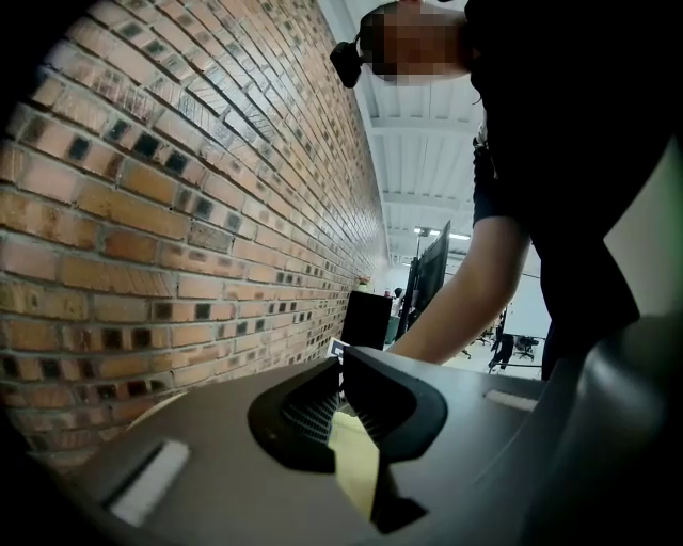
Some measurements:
Point <316, 183> and point <456, 220>: which one is nearer to the camera?
Answer: point <316, 183>
How far off is point <266, 262> from whoever took this picture? Give it in metres.
Answer: 0.52m
Which object lies further away from the lens, point <240, 338> or point <394, 188>?
Answer: point <394, 188>
Of point <248, 312> and point <394, 144>, which has the smaller depth?
Answer: point <248, 312>
Determine the distance from point <316, 183> to point <266, 262>. Give it in metres.
Answer: 0.46m
How far is it from point <456, 220> over to point <248, 312>? Give it in metres.
Answer: 4.13m
